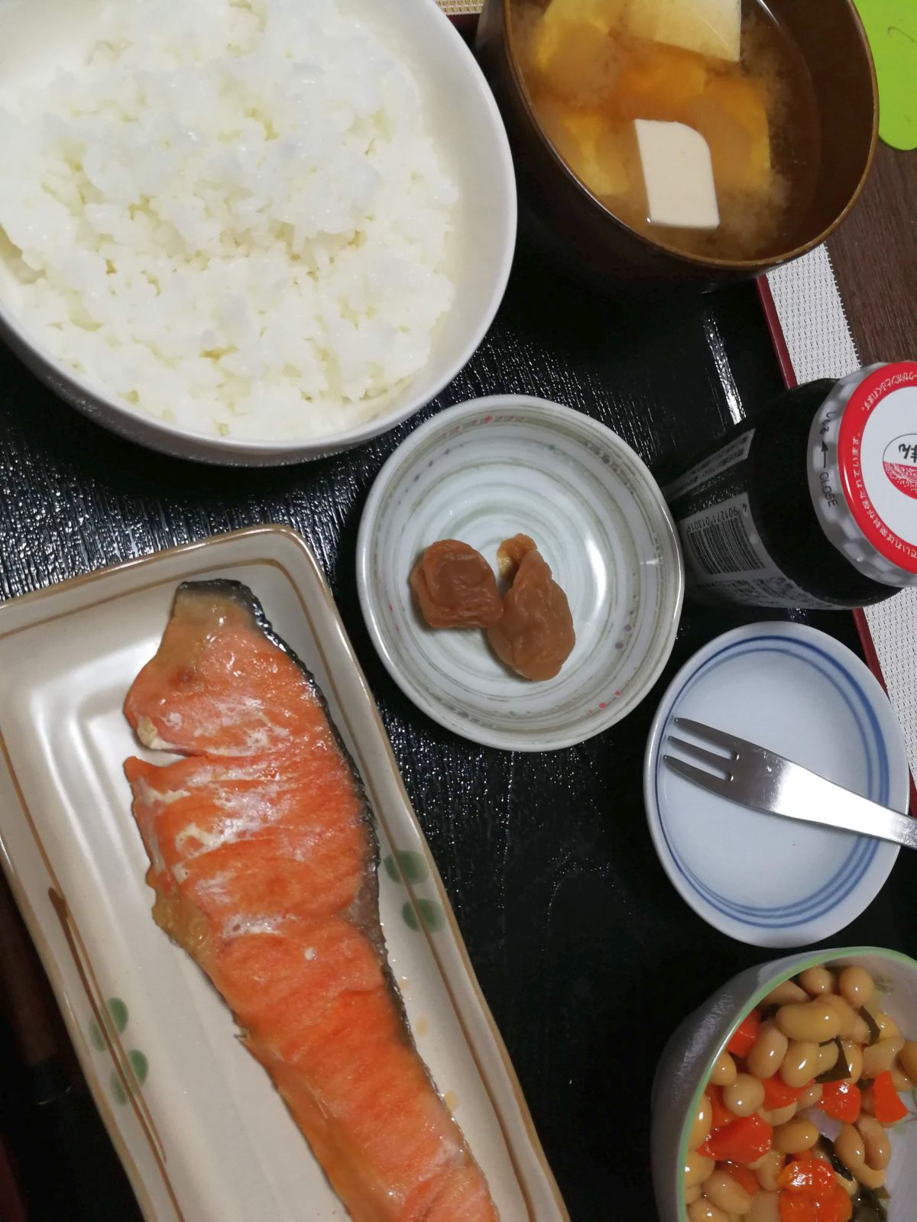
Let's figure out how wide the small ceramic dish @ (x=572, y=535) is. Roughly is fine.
Probably around 10 cm.
